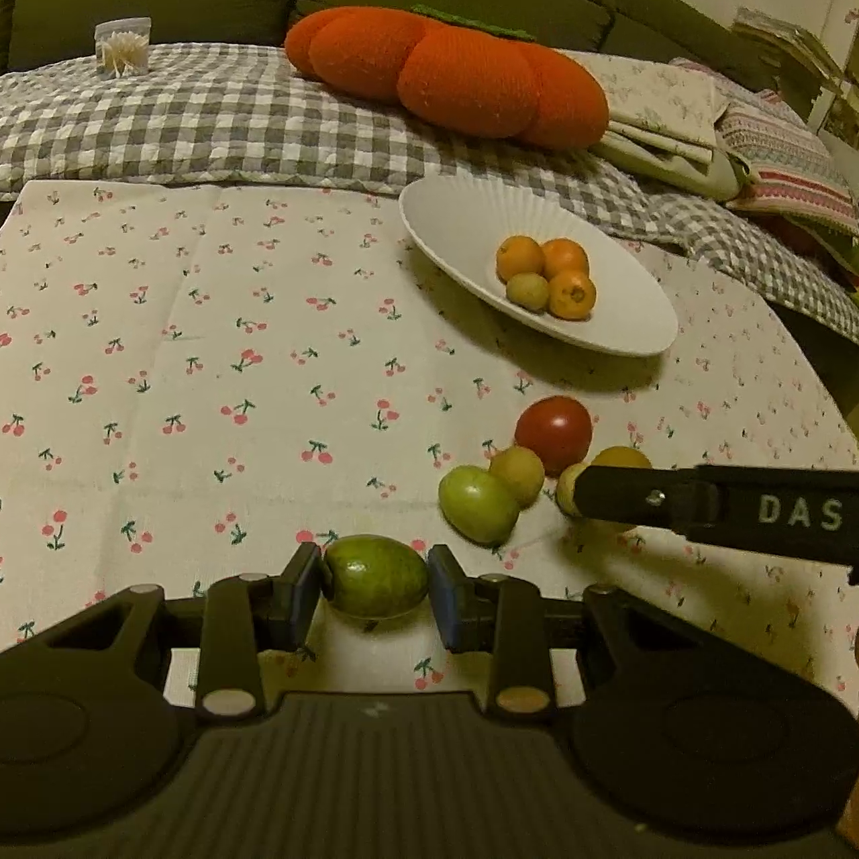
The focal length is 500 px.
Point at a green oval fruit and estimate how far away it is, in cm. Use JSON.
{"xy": [376, 576], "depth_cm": 14.0}
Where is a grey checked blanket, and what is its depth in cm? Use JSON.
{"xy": [180, 127], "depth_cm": 35.0}
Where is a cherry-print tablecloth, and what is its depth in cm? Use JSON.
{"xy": [180, 388], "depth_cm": 23.5}
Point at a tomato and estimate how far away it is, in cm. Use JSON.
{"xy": [552, 432], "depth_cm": 22.6}
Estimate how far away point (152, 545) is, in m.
0.183
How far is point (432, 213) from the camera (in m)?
0.333
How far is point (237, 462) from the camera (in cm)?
21.6
